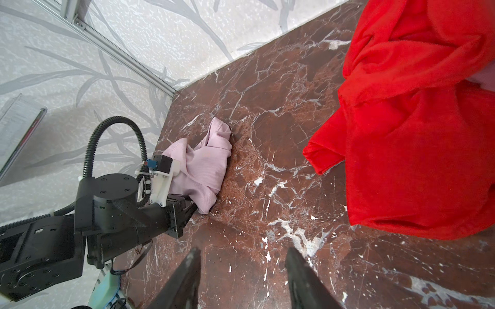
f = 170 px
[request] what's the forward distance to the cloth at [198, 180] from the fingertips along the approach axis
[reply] roughly 0.260m
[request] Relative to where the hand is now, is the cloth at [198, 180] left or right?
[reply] left
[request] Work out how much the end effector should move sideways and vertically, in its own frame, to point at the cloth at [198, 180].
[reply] left: 0.089m; down: 0.133m
